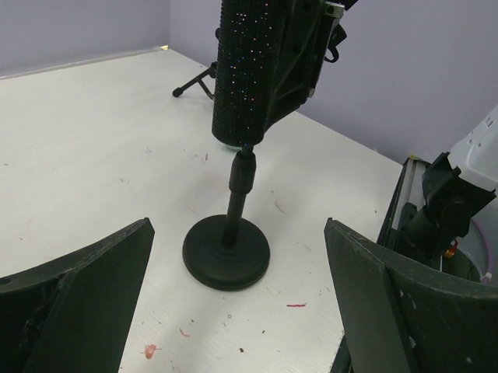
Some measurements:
How far forward is the microphone at [251, 29], measured from the fingertips along where the gripper points in centimetres? About 10.3 cm.
Determine whether the gripper is lined up with the microphone at [251, 29] to a tolerance of 3 cm. Answer yes or no. No.
